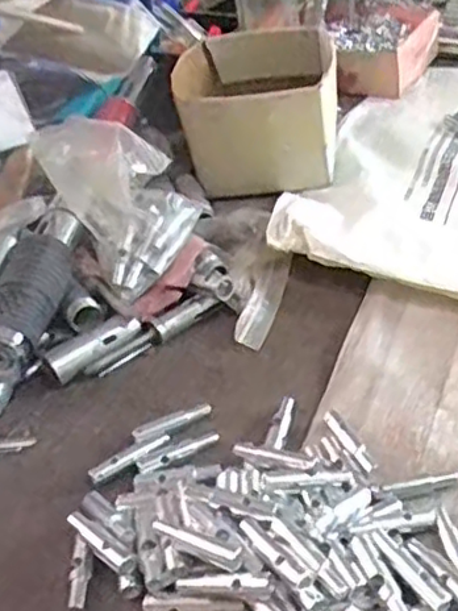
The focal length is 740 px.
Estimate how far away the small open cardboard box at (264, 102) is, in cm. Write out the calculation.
Edge pixels: (253, 30), (253, 195)
True span ≈ 16.1 cm
Apparent span = 195 - 30 = 165 px
Depth = focal length * true span / apparent span = 740 * 16.1 / 165 = 72.2 cm
